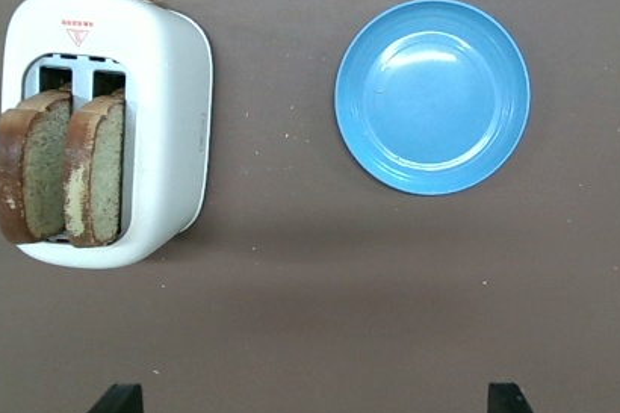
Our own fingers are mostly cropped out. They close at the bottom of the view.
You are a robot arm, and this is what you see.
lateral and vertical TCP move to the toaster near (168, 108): left 0.140 m, then up 0.088 m
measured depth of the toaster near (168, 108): 0.470 m
